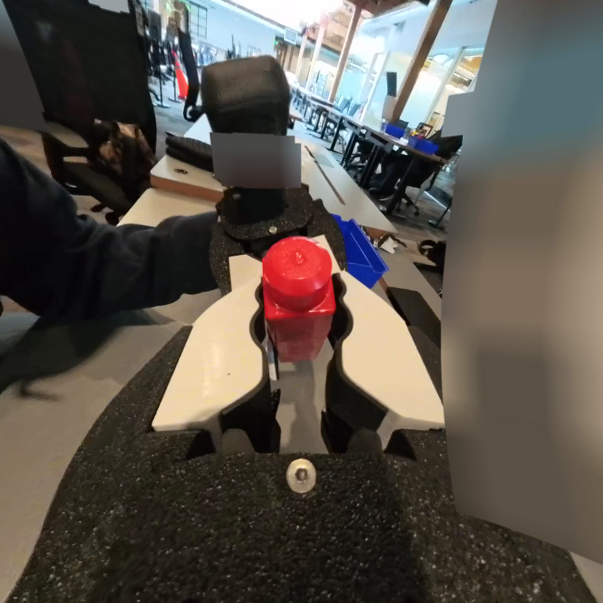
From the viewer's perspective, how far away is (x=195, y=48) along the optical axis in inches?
174.15

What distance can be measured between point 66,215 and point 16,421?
0.201m

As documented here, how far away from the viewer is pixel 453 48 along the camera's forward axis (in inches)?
190.85

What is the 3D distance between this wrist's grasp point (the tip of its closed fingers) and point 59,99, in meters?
1.449

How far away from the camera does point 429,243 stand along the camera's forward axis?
2804mm

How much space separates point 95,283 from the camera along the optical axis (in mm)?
275

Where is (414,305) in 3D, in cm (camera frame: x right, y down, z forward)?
(26.9, 0.9, 60.0)

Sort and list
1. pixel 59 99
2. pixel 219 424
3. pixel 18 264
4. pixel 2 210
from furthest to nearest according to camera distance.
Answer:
1. pixel 59 99
2. pixel 18 264
3. pixel 2 210
4. pixel 219 424

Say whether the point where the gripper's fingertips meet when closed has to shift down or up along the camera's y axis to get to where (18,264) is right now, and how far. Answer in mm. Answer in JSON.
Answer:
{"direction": "up", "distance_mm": 23}

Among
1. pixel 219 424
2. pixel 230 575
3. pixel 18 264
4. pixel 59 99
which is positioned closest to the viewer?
pixel 230 575

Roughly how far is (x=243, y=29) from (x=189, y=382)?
7.134 m

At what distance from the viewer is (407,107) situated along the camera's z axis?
489.0cm

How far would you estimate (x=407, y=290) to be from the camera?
2.111 feet

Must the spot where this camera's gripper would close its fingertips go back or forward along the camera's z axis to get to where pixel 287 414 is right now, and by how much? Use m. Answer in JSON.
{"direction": "forward", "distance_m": 0.175}

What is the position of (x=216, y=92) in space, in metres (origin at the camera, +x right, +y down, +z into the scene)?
(-0.040, -0.098, 0.118)

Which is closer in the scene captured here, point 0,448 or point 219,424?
point 219,424

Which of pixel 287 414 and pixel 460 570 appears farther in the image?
pixel 287 414

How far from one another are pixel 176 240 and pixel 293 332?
195 millimetres

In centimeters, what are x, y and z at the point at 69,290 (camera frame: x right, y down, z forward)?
(-24.9, -1.2, 27.1)

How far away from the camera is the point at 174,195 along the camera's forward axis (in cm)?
65.2

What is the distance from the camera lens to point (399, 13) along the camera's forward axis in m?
4.972

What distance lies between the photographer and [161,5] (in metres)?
4.039

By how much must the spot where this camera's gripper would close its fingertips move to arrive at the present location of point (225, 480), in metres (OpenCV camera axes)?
(-0.014, 0.045, -0.094)

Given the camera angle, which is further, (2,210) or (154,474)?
(2,210)

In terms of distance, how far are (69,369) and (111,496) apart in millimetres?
323

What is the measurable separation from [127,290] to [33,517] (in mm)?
198
